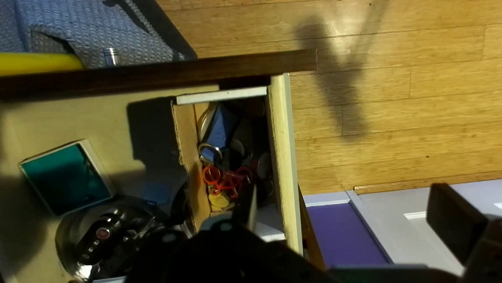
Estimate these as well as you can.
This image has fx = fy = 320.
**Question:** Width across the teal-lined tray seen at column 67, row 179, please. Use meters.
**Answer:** about 0.074 meters

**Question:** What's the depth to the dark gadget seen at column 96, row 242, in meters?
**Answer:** about 0.375 meters

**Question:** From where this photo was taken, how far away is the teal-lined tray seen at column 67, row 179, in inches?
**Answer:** about 14.2 inches

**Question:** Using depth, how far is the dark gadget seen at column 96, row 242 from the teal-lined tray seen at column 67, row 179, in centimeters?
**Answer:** about 7.9 centimeters

